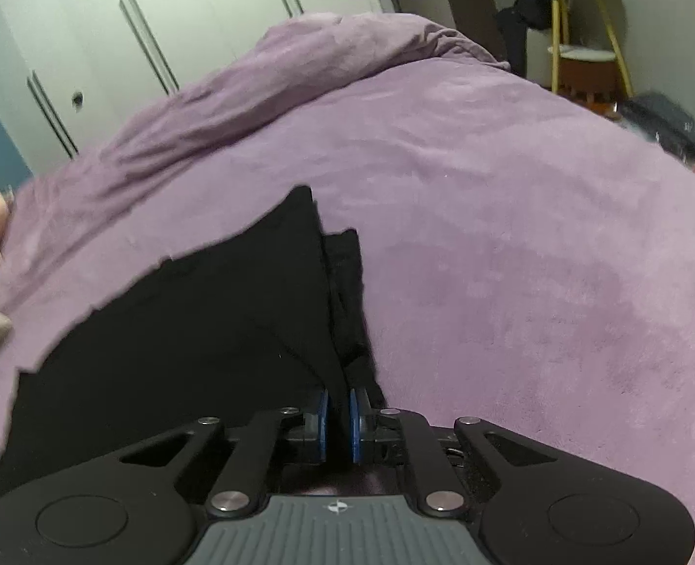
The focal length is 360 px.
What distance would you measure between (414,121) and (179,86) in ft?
5.980

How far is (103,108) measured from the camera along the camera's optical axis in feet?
5.177

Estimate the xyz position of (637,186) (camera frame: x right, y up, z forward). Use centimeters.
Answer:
(21.7, 7.6, 20.2)

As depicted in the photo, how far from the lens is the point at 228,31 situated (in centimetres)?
150.5

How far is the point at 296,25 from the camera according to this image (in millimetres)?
728

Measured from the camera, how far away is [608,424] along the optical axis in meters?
0.110

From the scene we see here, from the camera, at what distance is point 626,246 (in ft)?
0.559

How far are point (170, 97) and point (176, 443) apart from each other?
99.6 centimetres

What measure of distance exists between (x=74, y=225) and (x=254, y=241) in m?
0.693

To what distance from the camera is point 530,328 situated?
0.530 feet

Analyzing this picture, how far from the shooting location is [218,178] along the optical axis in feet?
1.724

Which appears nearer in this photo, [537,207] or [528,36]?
[537,207]

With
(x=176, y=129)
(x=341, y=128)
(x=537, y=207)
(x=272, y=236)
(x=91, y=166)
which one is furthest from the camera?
(x=91, y=166)

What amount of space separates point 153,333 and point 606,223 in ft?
1.051

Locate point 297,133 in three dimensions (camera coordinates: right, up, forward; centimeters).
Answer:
(-7.6, 23.4, 53.4)

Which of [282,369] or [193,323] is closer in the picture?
[282,369]

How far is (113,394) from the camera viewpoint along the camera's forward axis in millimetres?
205

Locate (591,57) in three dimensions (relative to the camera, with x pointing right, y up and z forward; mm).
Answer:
(1124, 1061, 1156)

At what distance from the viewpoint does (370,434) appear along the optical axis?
96 millimetres

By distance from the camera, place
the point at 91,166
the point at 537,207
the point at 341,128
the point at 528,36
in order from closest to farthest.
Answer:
1. the point at 537,207
2. the point at 341,128
3. the point at 91,166
4. the point at 528,36

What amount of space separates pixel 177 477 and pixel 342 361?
0.119 meters

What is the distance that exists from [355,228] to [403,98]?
32.0cm

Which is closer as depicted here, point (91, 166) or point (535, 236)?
point (535, 236)
